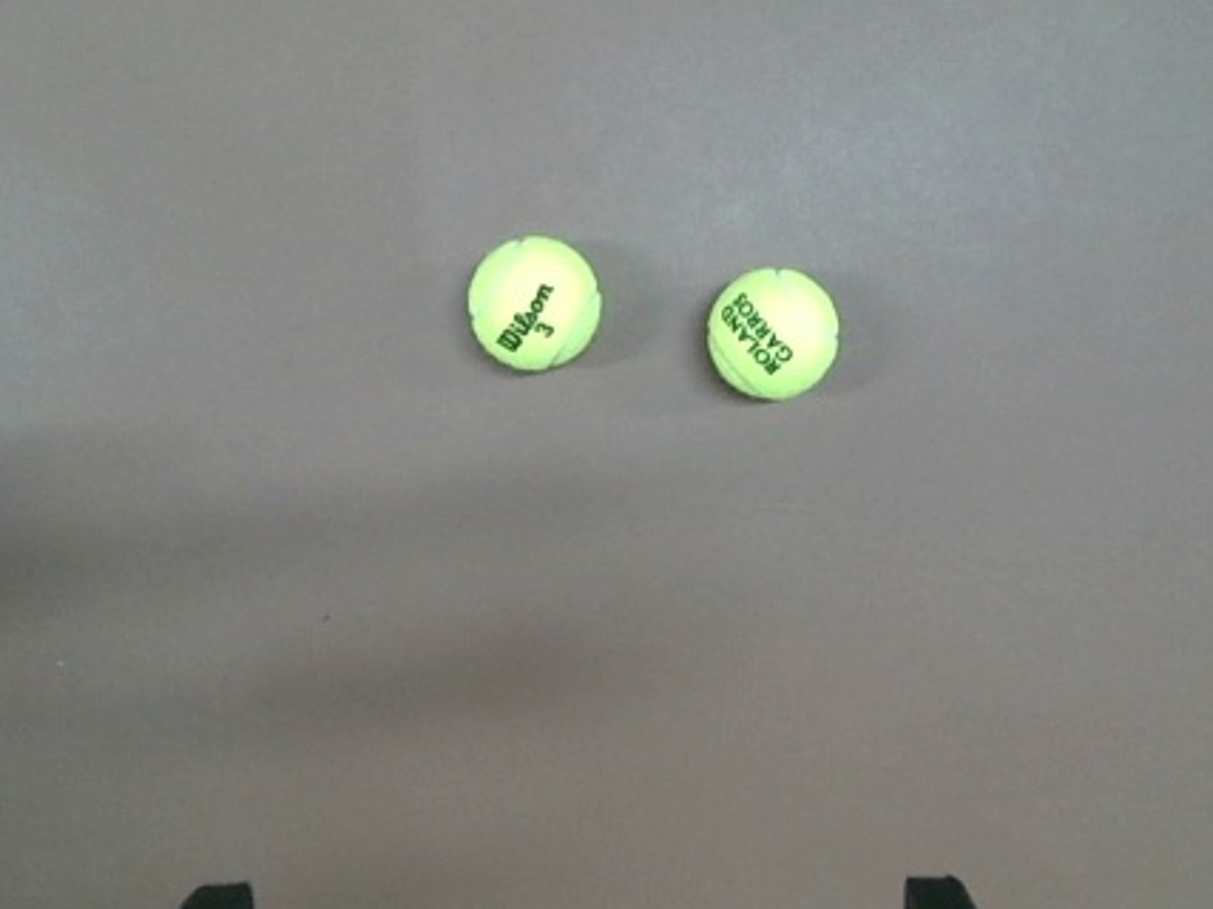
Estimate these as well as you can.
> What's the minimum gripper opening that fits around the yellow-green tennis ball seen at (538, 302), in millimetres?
66 millimetres, roughly.
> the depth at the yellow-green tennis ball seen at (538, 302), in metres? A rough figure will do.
Estimated at 0.55 metres.
